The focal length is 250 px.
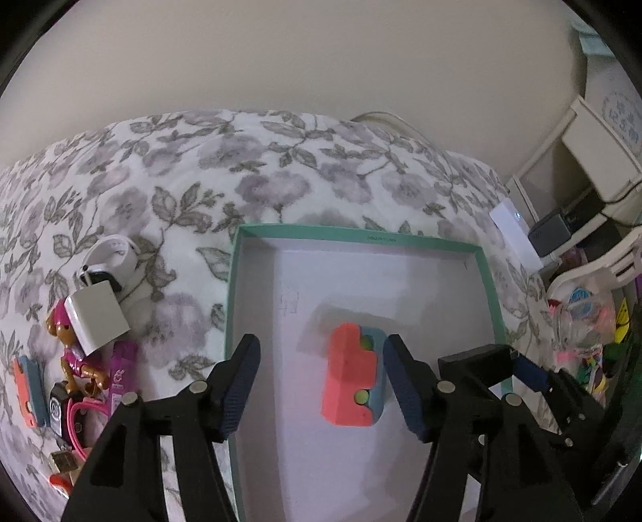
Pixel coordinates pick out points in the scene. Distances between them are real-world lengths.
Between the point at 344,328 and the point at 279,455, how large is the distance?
10.3 centimetres

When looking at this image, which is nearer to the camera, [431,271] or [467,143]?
[431,271]

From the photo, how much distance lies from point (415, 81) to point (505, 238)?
10.69 inches

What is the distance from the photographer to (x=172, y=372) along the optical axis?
14.5 cm

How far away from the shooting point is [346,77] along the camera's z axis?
271 millimetres

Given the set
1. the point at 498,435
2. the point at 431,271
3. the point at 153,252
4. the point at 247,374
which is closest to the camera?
the point at 498,435

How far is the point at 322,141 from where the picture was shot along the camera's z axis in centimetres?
27.2

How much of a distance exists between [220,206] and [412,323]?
20.0 cm

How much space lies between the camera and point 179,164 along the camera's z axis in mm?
219

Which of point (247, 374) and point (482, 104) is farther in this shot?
point (482, 104)

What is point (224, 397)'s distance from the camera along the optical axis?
0.070m

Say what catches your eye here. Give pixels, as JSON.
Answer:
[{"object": "white charger cube", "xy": [98, 321]}]

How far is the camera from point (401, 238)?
200 mm

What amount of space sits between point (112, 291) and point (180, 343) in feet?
0.227

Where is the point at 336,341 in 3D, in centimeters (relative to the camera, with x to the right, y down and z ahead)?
(1.1, 4.3, 16.2)

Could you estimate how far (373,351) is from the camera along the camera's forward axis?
0.523 feet

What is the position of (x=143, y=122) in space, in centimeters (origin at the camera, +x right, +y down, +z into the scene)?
(-26.3, -22.8, 24.0)

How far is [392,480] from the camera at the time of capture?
13.9cm
